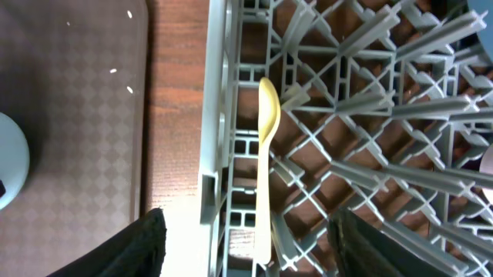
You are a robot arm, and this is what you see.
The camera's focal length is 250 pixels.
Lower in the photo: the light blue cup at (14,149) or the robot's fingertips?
The robot's fingertips
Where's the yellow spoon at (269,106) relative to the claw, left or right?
Right
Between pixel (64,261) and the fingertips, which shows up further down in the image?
Pixel (64,261)
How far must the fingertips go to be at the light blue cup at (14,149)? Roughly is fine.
25 centimetres
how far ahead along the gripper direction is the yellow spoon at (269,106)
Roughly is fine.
13 centimetres
